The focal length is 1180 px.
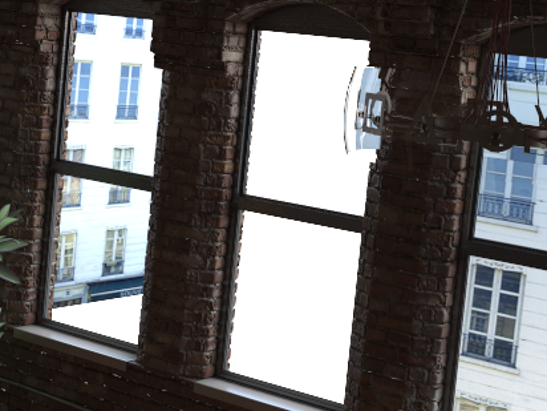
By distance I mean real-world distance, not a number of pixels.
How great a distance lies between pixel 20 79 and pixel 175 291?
1753 mm

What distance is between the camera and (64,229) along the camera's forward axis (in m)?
7.53

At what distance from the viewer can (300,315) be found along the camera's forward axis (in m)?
6.46

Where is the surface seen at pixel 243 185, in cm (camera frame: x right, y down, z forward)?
(-16, -11, 667)

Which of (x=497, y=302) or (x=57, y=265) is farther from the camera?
(x=57, y=265)

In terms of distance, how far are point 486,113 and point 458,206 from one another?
118 inches

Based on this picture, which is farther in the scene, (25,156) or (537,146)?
(25,156)

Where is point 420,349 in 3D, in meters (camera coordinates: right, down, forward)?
(0.73, 0.71, 5.84)

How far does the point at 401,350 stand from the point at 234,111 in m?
1.67

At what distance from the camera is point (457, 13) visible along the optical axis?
5.54m

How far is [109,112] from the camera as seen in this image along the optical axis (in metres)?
7.29

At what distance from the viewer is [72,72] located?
7462mm

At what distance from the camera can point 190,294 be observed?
265 inches

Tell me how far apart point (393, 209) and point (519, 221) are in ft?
2.09

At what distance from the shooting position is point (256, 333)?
6.65 metres

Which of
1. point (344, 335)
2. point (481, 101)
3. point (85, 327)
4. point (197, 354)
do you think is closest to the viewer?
point (481, 101)

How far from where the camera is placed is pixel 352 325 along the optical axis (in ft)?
20.1

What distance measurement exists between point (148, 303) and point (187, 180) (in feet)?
2.55

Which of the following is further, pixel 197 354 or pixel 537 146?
pixel 197 354

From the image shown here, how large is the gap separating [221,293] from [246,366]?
1.42 ft

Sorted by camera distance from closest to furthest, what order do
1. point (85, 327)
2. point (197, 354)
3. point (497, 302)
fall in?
point (497, 302), point (197, 354), point (85, 327)

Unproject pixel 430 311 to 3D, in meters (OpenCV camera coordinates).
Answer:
(0.78, 0.53, 5.81)

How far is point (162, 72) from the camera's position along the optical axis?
684cm
